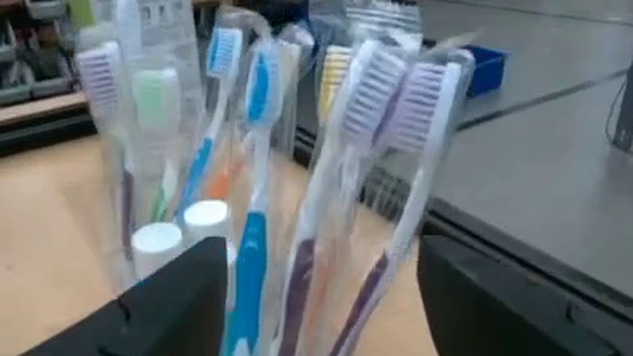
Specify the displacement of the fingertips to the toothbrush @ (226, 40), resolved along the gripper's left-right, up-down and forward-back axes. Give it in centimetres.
Left by 3.6 centimetres, then up by 2.1 centimetres, then forward by 19.9 centimetres

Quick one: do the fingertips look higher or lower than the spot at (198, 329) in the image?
Higher

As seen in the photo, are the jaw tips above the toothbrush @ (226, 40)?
No

